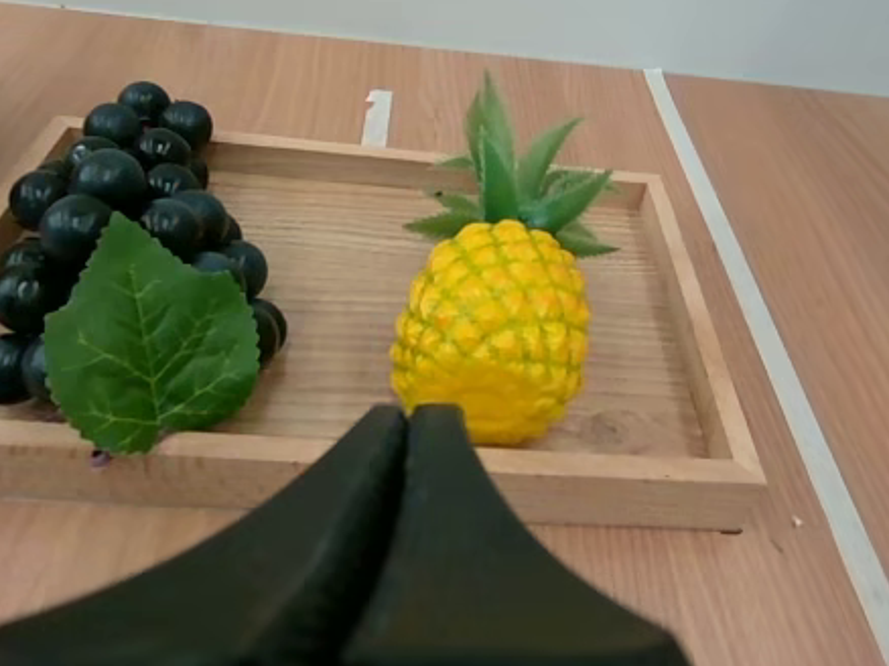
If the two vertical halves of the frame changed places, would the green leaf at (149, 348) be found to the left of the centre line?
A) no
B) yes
A
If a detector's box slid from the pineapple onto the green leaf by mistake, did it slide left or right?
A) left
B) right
A
